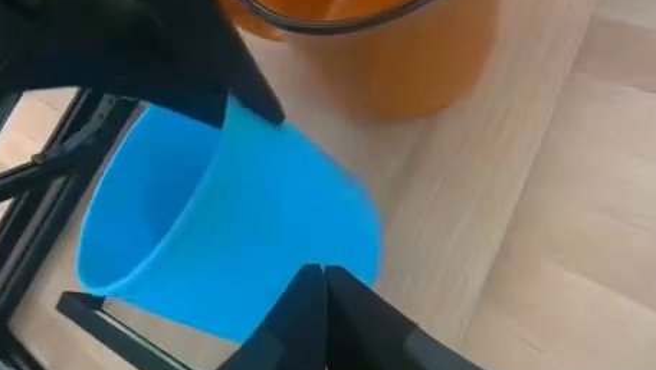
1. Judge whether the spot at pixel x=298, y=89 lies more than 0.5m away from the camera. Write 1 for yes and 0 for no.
0
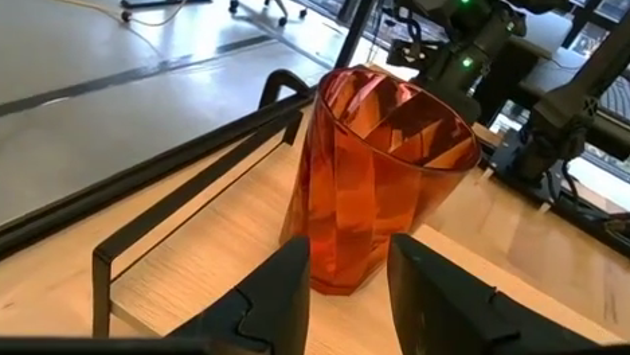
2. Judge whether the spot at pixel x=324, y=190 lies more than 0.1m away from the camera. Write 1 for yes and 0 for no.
1
